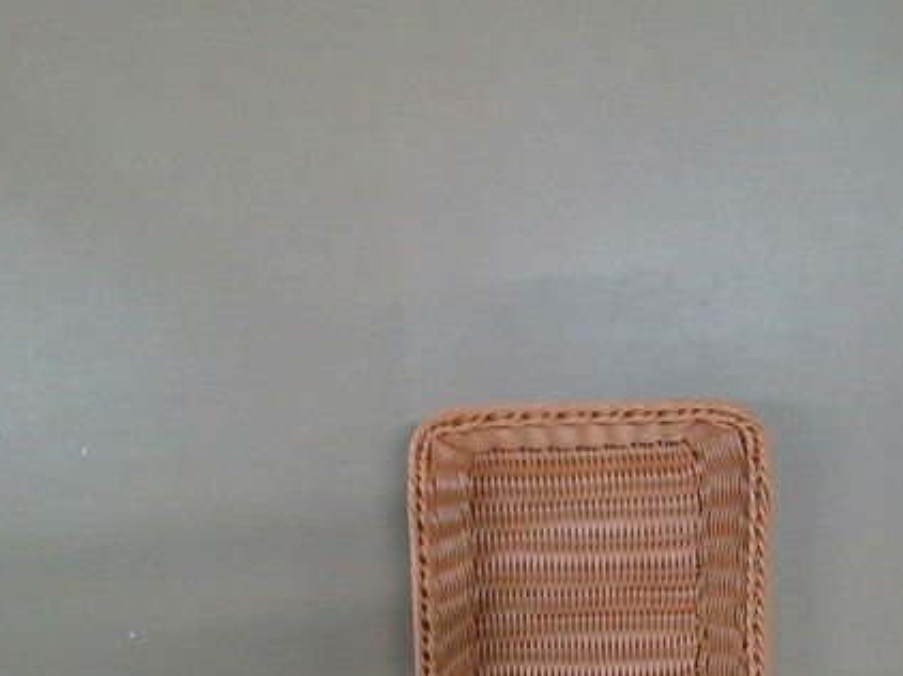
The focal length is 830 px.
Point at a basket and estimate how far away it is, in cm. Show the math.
Pixel: (589, 540)
Endpoints: (418, 648), (765, 636)
Size in pixels = sqrt((765 - 418)^2 + (648 - 636)^2) = 347 px
True size ≈ 23.9 cm
Distance = focal length * true size / size in pixels = 830 * 23.9 / 347 = 57.2 cm
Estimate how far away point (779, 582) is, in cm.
62.5
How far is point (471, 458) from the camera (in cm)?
61.0
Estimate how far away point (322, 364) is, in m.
0.610
